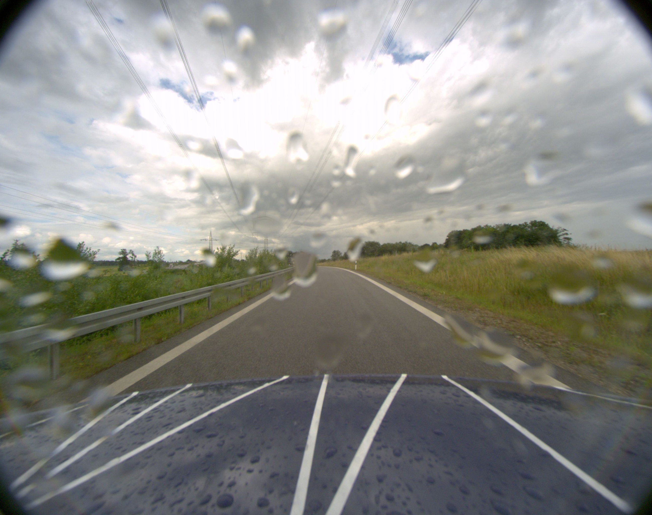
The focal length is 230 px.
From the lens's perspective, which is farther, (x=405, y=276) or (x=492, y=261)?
(x=405, y=276)

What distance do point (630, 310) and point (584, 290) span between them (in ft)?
5.53

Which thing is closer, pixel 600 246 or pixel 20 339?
pixel 20 339

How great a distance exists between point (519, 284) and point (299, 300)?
29.6 ft

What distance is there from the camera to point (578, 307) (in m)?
6.97

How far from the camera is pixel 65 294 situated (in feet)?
18.4

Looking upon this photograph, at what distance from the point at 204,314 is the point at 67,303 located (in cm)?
301

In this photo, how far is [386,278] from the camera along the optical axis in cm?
1675

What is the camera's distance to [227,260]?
1597cm

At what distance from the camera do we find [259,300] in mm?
9455

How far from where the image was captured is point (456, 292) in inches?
439

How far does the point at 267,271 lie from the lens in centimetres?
2194

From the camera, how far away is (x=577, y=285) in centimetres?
738

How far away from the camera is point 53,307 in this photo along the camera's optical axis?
4.94m

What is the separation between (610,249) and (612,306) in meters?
3.77

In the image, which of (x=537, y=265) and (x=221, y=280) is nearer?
(x=537, y=265)

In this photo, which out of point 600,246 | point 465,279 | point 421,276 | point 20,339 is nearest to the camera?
point 20,339

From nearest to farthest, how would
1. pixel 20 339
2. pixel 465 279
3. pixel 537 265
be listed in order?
pixel 20 339
pixel 537 265
pixel 465 279

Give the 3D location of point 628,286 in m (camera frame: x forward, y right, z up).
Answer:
(6.91, 9.09, -0.79)

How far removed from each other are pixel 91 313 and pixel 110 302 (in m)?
0.54

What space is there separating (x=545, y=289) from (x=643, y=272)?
7.01ft

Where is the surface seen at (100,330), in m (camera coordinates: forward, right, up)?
(3.82, -3.78, -1.16)

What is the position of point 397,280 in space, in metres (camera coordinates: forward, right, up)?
(15.95, 4.89, -1.41)
